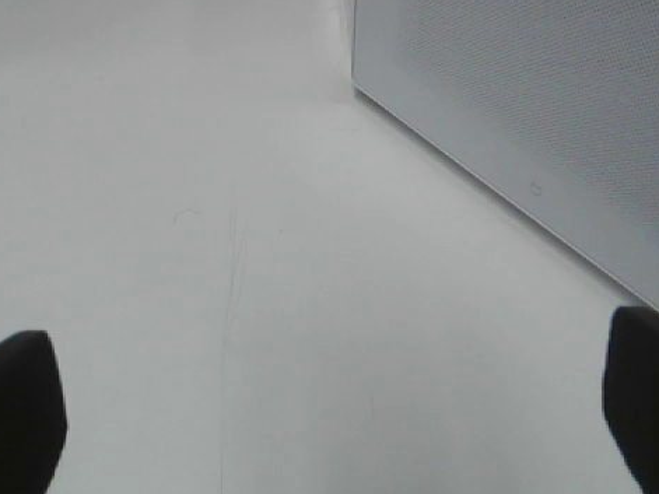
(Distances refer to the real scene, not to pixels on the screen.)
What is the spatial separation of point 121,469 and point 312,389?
10.6 centimetres

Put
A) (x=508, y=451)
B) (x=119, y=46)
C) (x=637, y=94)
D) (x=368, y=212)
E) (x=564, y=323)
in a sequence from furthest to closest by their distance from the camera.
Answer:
(x=119, y=46)
(x=368, y=212)
(x=564, y=323)
(x=508, y=451)
(x=637, y=94)

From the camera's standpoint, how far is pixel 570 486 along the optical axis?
359mm

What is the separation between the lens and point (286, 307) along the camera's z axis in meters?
0.424

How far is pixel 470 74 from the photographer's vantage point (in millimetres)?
421

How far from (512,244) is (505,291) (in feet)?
0.124

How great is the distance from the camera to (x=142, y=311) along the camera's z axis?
1.390 feet

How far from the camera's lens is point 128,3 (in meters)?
0.617

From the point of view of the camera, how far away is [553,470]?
0.363 meters

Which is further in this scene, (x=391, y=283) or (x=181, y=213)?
(x=181, y=213)

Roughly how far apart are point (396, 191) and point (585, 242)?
12.8 centimetres

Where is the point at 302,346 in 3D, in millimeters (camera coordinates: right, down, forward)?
(-15, 58, 408)

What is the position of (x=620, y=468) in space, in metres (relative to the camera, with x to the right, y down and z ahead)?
(0.149, 0.113, 0.364)

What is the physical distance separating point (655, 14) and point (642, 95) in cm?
4.2

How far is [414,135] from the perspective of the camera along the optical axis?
511 millimetres

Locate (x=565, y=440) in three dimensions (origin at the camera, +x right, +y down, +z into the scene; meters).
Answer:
(0.125, 0.101, 0.373)

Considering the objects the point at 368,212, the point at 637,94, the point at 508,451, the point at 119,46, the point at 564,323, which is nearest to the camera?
the point at 637,94

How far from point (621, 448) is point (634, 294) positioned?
0.322 metres

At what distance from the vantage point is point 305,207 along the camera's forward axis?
1.544 ft

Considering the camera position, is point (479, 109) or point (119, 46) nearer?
point (479, 109)

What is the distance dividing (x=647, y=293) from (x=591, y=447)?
96 millimetres

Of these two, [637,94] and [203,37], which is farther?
[203,37]

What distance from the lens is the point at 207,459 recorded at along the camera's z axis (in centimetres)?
36.9
